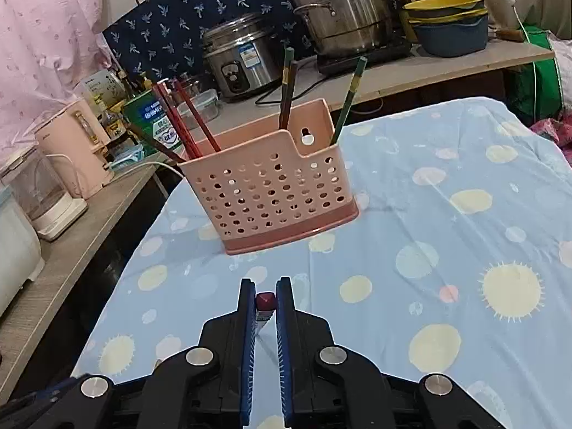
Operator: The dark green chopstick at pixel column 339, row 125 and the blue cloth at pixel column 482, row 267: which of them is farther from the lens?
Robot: the dark green chopstick
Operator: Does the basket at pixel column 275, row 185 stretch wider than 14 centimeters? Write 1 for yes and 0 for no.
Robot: 1
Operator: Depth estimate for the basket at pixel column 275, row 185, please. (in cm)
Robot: 39.4 centimeters
